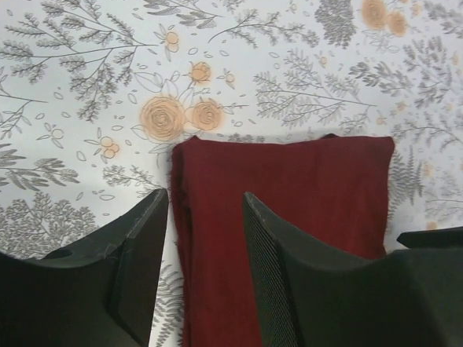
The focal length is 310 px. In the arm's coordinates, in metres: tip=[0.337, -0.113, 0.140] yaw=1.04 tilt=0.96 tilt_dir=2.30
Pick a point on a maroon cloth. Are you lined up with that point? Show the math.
Maroon cloth: at (325, 185)
Going straight down, the gripper lands at: (146, 184)
Gap right in the picture ≈ 0.170 m
Gap up in the picture ≈ -0.002 m
Picture right, in the arm's axes = (cos(yaw), sin(yaw)) = (cos(1.04), sin(1.04)) = (0.506, 0.862)
Picture up, in the arm's axes = (-sin(yaw), cos(yaw)) = (-0.862, 0.506)
Move = gap right · picture right + gap up · picture up = 0.170 · (0.506, 0.862) + (-0.002) · (-0.862, 0.506) = (0.088, 0.146) m
New position = tip + move = (0.337, -0.113) + (0.088, 0.146) = (0.425, 0.033) m
Distance to move = √(0.088² + 0.146²) = 0.170 m
Lined up (within 0.02 m)? 0.170 ≥ 0.02, so no
